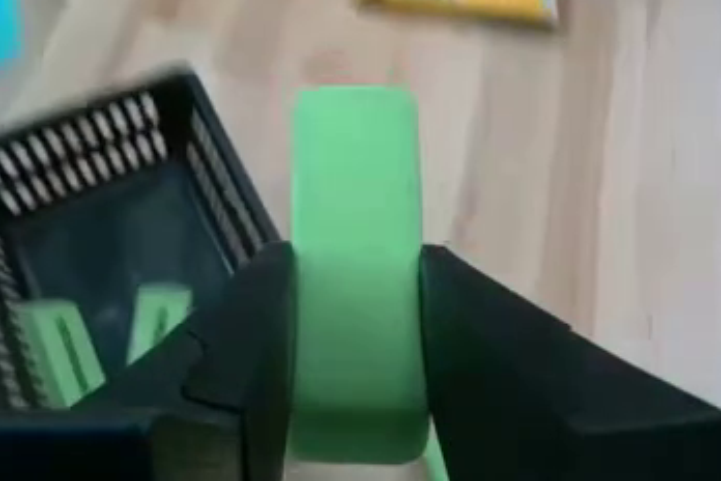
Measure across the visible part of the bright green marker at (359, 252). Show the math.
True span ≈ 5.8 cm
Edges: (359, 88), (359, 461)
Span in pixels = 461 − 88 = 373 px
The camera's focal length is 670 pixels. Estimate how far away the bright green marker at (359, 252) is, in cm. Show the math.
Distance = focal length × true span / span in pixels = 670 × 5.8 / 373 = 10.4 cm
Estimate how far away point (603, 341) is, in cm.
29.7
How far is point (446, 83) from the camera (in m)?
0.351
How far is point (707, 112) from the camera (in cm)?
35.4
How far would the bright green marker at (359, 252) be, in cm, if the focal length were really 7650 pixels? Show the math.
Distance = focal length × true span / span in pixels = 7650 × 5.8 / 373 = 119.0 cm
